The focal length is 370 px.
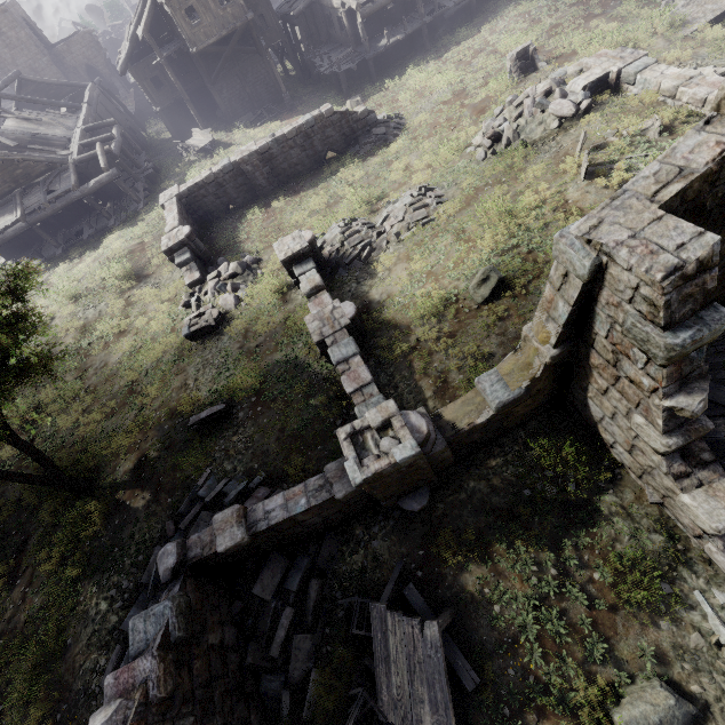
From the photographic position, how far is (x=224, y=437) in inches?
470

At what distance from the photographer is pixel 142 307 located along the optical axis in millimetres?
18569

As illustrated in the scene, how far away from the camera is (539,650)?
629cm

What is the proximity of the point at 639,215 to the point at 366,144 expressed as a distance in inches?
801

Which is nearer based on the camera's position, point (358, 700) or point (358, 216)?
point (358, 700)

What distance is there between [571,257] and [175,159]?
35996 millimetres

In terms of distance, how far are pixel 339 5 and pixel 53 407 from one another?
3109cm

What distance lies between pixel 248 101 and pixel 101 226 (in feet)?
54.1

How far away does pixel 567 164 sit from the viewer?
12.2 m

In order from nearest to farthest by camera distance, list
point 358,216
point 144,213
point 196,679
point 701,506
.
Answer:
point 701,506, point 196,679, point 358,216, point 144,213

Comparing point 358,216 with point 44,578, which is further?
point 358,216

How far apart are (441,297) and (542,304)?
6.16 m

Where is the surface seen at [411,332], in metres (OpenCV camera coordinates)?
(1.55, -0.97, 11.71)

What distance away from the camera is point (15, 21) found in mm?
40322

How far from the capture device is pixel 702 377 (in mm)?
5132

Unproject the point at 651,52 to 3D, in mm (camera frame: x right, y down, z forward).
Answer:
(12207, -13135, 15398)

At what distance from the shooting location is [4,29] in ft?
133

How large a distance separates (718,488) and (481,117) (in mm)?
18037

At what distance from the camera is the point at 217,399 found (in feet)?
42.4

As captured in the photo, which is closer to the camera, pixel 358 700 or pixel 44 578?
pixel 358 700

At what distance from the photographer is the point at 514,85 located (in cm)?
1804

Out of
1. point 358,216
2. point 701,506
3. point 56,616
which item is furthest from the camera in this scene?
point 358,216

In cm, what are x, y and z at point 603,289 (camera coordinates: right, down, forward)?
(333, -101, 505)
